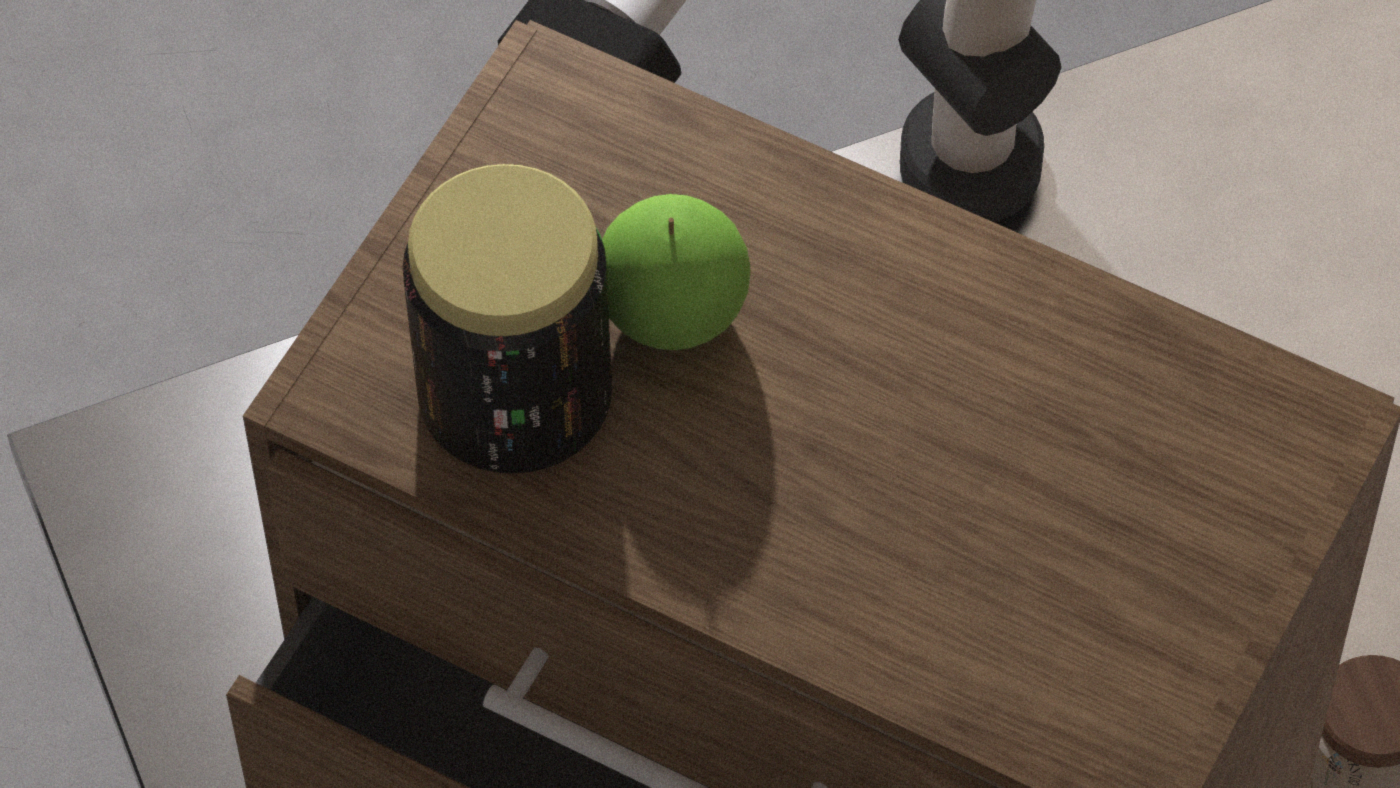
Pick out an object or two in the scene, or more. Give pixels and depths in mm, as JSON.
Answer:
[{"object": "jar", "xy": [508, 318], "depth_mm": 1855}]

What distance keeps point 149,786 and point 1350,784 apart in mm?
702

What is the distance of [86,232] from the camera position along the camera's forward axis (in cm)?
377.7

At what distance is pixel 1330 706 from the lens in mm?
2475

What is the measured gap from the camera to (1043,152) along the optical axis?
278.5 cm

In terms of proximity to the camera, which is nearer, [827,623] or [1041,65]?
[827,623]

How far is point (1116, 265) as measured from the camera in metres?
2.776

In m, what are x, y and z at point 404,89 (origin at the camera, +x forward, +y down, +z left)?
(3.853, -0.268, 0.260)

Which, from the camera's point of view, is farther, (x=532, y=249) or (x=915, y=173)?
(x=915, y=173)

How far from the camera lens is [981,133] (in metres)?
2.702

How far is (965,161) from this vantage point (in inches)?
108.78

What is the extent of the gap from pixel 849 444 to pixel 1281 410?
19.6 cm

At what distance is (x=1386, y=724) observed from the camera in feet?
8.100

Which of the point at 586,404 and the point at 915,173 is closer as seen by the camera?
the point at 586,404

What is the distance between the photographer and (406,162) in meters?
3.813

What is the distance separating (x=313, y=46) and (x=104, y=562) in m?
1.277

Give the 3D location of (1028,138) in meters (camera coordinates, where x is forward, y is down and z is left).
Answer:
(2.785, -0.162, -0.209)

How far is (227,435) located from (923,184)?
466mm
